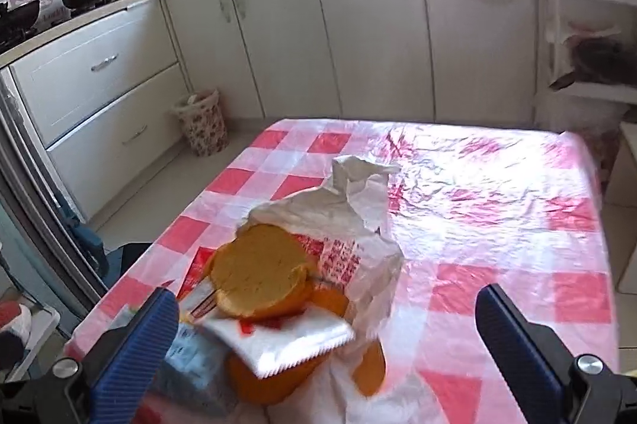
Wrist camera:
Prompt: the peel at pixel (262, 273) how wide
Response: Maybe 7.9 cm.

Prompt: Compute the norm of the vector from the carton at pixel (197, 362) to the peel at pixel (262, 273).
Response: Best guess: 8.2 cm.

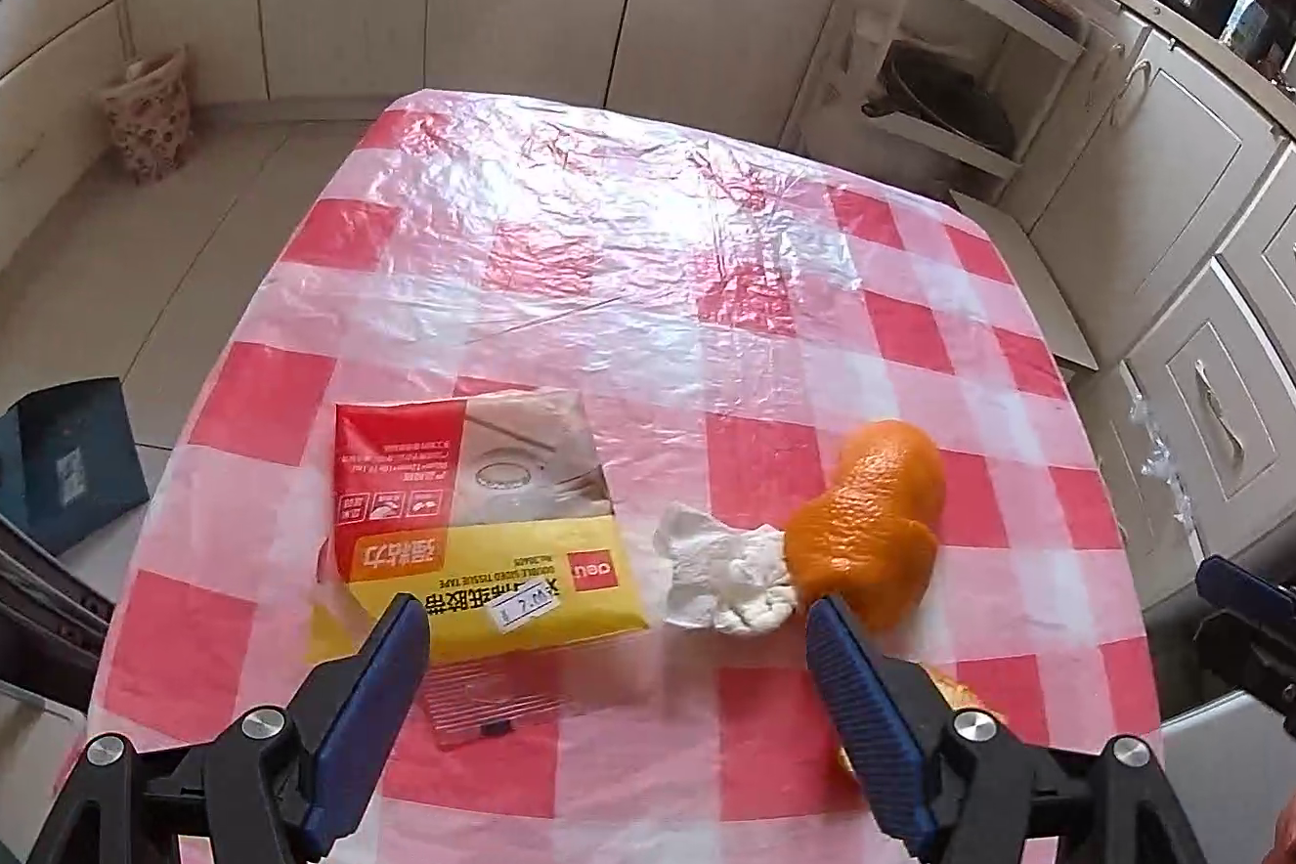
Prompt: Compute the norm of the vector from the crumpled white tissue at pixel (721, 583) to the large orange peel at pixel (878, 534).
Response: Best guess: 6.2 cm.

